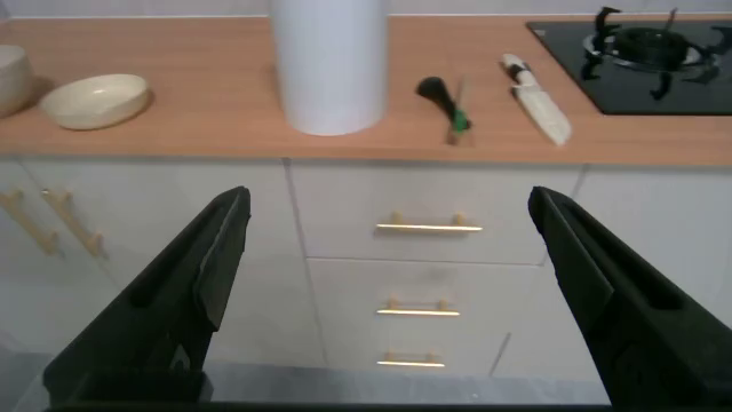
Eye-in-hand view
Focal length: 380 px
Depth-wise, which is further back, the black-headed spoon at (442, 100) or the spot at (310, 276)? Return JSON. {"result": "spot at (310, 276)"}
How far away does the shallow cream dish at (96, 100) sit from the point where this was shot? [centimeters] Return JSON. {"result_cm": 54.2}
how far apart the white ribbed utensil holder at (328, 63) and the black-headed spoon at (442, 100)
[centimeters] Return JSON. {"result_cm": 18.5}
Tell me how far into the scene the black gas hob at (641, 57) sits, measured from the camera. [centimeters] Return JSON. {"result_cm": 62.2}
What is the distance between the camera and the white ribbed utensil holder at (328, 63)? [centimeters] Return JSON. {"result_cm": 41.3}
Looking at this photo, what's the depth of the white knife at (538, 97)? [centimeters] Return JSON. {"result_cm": 52.0}
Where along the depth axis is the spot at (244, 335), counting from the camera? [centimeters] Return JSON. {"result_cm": 89.8}
